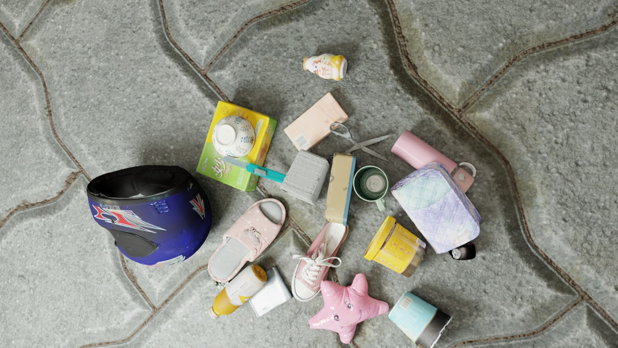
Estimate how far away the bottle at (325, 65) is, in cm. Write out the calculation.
Edge pixels: (302, 63), (346, 68)
Real span: about 11.4 cm
Span in the image = sqrt((346 - 302)^2 + (68 - 63)^2) = 44 px
Focal length: about 440 px
Distance = focal length * real span / span in the image = 440 * 11.4 / 44 = 114.0 cm
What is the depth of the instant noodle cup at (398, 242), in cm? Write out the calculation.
Edge pixels: (375, 235), (420, 263)
Real span: about 12.7 cm
Span in the image = sqrt((420 - 375)^2 + (263 - 235)^2) = 53 px
Distance = focal length * real span / span in the image = 440 * 12.7 / 53 = 105.4 cm
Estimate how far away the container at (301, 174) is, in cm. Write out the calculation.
Edge pixels: (315, 154), (297, 198)
Real span: about 12.1 cm
Span in the image = sqrt((315 - 297)^2 + (198 - 154)^2) = 48 px
Distance = focal length * real span / span in the image = 440 * 12.1 / 48 = 110.9 cm
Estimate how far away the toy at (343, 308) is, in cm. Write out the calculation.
Edge pixels: (310, 328), (367, 281)
Real span: about 18.3 cm
Span in the image = sqrt((367 - 310)^2 + (328 - 281)^2) = 74 px
Distance = focal length * real span / span in the image = 440 * 18.3 / 74 = 108.8 cm
